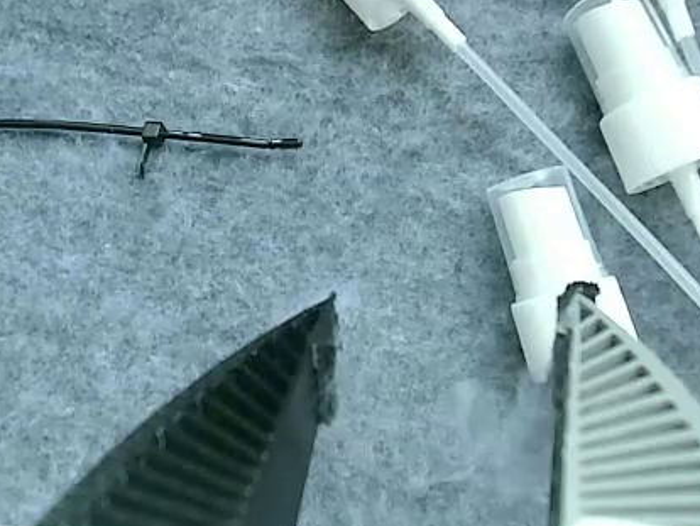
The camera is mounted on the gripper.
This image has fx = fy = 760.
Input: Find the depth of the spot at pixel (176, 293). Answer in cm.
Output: Approximately 17.4 centimetres.
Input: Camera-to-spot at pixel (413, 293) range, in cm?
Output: Approximately 17.0 centimetres.
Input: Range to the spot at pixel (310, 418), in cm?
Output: Approximately 12.0 centimetres.
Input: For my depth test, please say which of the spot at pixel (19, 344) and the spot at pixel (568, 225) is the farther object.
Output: The spot at pixel (19, 344).
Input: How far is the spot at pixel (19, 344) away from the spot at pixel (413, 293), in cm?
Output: Approximately 9.0 centimetres.
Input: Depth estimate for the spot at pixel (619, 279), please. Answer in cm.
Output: Approximately 16.6 centimetres.
